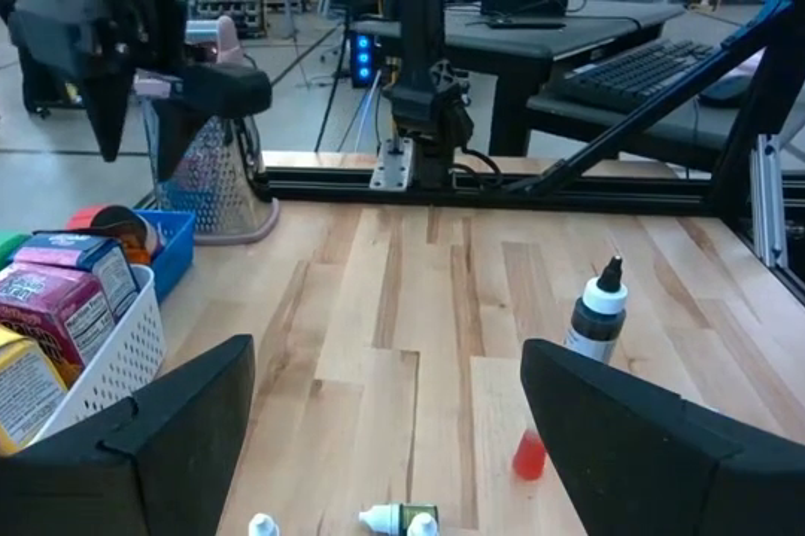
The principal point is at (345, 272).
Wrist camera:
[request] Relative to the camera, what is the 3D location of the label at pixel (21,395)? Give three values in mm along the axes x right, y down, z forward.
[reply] (-182, 69, 268)
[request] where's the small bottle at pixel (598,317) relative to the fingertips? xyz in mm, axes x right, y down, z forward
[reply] (172, 13, 236)
